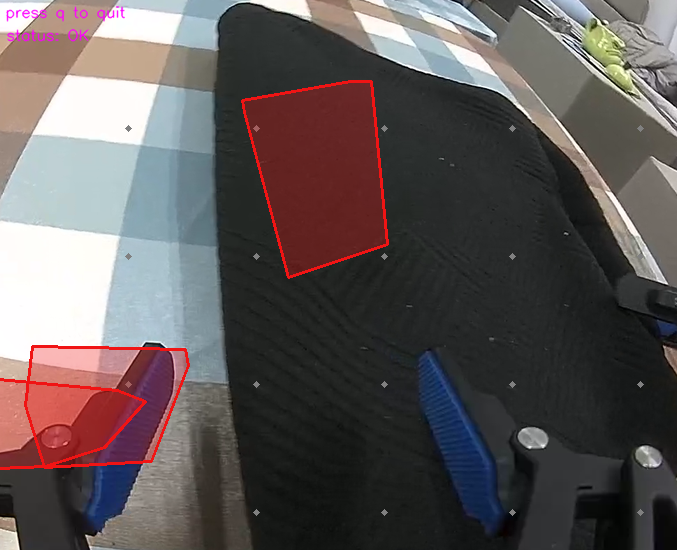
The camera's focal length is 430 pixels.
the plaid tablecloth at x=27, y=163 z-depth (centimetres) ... 18
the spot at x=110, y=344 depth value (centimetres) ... 16
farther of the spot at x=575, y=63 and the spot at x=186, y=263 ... spot at x=575, y=63
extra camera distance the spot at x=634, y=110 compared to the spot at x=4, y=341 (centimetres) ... 63
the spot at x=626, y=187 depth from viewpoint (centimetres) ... 52
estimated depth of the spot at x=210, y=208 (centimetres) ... 22
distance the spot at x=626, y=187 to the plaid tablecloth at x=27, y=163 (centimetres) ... 68
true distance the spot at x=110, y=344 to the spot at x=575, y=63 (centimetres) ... 95
